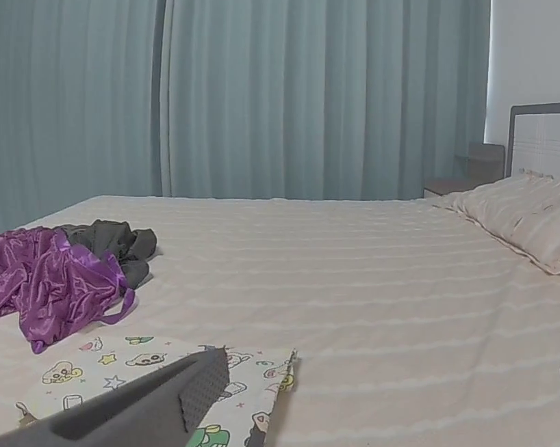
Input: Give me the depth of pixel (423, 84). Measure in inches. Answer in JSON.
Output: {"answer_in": 65.9}
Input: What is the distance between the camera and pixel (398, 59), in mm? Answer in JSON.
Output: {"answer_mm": 1629}
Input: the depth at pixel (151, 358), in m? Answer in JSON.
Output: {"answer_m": 0.466}
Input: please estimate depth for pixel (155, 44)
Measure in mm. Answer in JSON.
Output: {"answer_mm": 1714}
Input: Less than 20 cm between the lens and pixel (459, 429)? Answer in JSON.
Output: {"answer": false}
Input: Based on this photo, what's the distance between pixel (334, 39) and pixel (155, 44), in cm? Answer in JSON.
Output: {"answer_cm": 92.9}
